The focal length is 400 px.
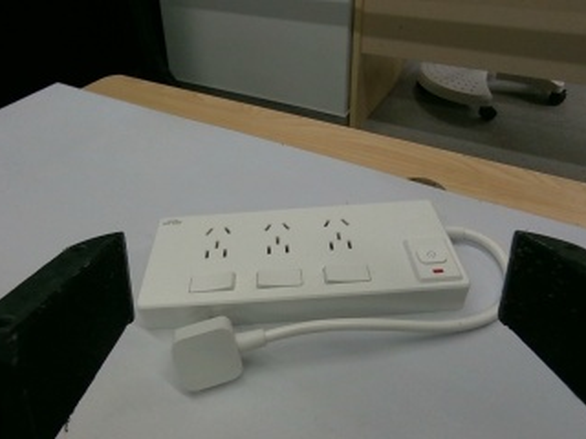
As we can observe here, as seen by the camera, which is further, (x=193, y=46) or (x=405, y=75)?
(x=405, y=75)

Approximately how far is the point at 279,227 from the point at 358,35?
1292 mm

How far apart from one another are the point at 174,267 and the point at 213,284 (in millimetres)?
33

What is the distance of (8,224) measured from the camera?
1.154ft

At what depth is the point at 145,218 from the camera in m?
0.349

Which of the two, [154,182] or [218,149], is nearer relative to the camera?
[154,182]

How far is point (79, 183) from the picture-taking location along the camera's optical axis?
1.291 feet

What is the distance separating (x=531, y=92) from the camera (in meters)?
1.809

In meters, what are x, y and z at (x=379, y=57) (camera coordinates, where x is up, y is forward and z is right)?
(0.656, 1.618, 0.350)

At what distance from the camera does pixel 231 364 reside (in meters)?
0.226

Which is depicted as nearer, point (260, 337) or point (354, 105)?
point (260, 337)

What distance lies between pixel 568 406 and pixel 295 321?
0.516 ft

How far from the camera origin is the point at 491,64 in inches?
49.93

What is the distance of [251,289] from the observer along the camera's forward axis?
0.255 m

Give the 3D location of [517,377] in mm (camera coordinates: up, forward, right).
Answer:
(-91, 231, 128)

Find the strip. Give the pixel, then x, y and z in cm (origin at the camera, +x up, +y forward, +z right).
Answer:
(304, 262), at (-2.9, 27.0, 0.8)

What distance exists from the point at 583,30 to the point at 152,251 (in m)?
1.331

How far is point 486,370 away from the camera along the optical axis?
9.24 inches
